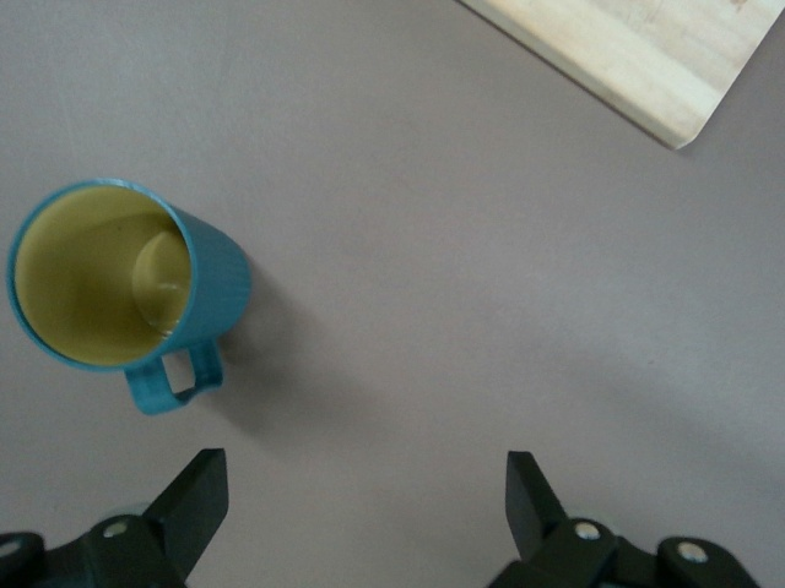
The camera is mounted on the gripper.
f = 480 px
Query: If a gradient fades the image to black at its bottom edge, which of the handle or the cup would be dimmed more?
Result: the handle
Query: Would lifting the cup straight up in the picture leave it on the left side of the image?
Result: yes
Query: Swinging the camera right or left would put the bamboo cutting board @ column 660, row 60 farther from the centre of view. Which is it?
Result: left
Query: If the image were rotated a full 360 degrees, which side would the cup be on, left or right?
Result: left
